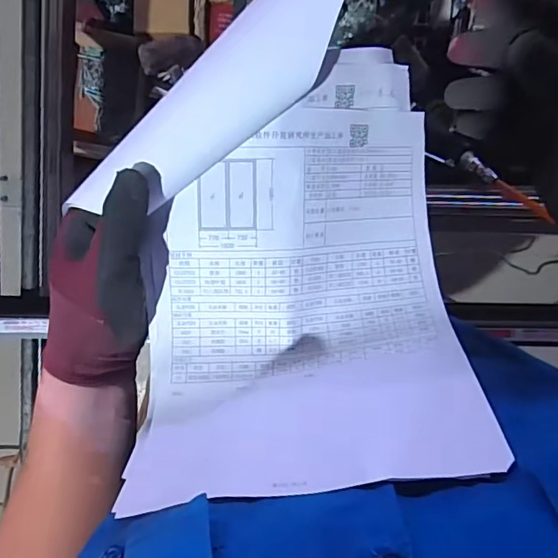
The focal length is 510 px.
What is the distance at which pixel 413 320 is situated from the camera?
36.9 cm

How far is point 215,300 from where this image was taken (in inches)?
14.35

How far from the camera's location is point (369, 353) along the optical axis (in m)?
0.353

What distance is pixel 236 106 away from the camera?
344 millimetres

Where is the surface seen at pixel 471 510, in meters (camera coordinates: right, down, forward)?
(0.085, 0.102, 0.227)

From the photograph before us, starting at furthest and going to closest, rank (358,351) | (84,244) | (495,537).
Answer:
(358,351) → (84,244) → (495,537)

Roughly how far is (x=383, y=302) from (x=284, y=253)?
0.283ft

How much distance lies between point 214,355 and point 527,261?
4.433ft

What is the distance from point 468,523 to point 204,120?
0.281 meters

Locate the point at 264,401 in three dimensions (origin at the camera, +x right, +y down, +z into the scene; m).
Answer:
(-0.010, 0.081, 0.340)

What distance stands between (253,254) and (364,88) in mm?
141

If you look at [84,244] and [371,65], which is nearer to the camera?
[84,244]

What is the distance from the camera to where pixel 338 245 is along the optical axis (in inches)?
14.81

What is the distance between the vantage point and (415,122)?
386mm

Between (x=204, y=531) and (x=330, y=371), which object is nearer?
(x=204, y=531)

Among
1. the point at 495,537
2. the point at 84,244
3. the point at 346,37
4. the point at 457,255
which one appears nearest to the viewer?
the point at 495,537

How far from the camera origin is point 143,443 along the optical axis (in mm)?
335

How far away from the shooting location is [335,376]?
341 mm

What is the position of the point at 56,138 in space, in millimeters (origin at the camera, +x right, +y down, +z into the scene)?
(-322, -204, 730)

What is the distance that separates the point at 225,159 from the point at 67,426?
21.4 centimetres

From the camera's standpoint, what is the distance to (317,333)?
1.234 feet

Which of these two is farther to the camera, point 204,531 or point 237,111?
point 237,111

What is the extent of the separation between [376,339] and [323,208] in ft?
0.330
